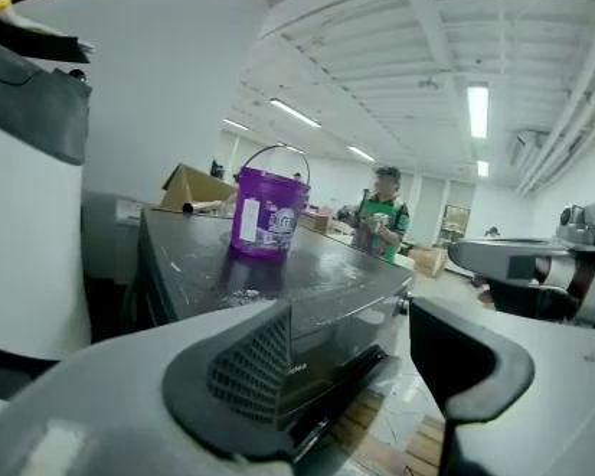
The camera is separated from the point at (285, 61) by 2.277 meters.
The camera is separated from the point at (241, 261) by 0.421 meters.
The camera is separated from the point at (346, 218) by 1.887 meters.
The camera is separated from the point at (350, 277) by 0.467 meters.
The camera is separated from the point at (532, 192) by 2.708 meters.
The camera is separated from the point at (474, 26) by 0.829 meters.
